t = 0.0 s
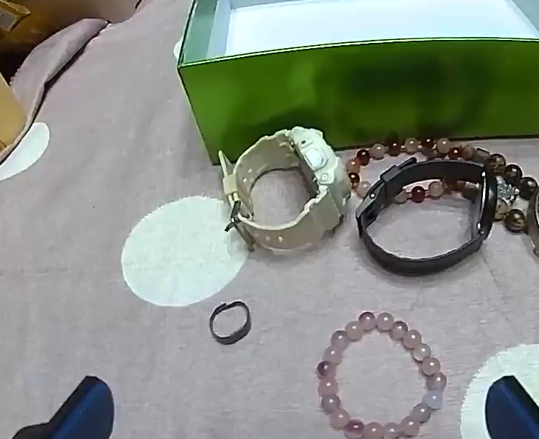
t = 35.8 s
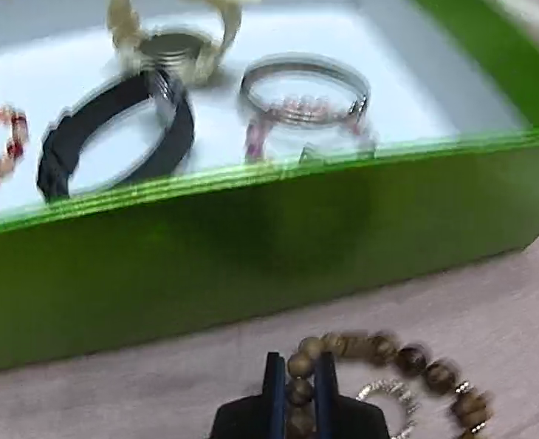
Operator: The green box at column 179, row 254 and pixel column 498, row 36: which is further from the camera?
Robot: pixel column 498, row 36
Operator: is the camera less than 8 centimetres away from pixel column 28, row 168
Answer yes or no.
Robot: No
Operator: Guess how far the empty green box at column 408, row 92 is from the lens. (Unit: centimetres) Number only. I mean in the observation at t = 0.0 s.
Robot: 23.1
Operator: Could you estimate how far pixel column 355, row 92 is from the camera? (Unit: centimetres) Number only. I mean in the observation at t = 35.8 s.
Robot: 22.6
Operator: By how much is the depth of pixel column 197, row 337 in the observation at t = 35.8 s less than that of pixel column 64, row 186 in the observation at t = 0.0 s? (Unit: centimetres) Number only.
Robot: 14.3
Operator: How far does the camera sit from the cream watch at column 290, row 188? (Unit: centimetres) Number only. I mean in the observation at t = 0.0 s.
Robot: 25.7
